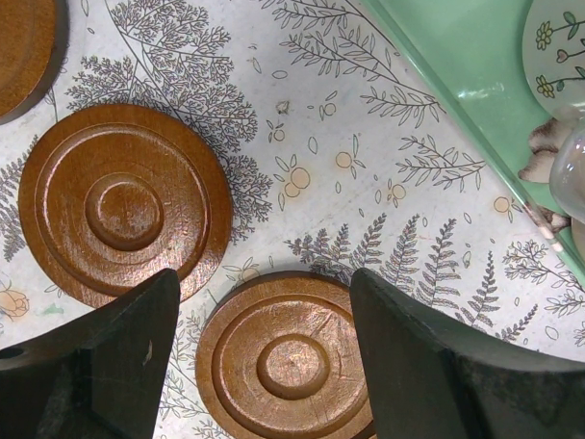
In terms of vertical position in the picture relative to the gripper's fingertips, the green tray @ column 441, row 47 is further up.
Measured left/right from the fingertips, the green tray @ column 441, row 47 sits 0.08 meters to the right.
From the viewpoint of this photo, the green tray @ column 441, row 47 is 0.20 meters away.
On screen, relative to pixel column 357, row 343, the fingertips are higher.
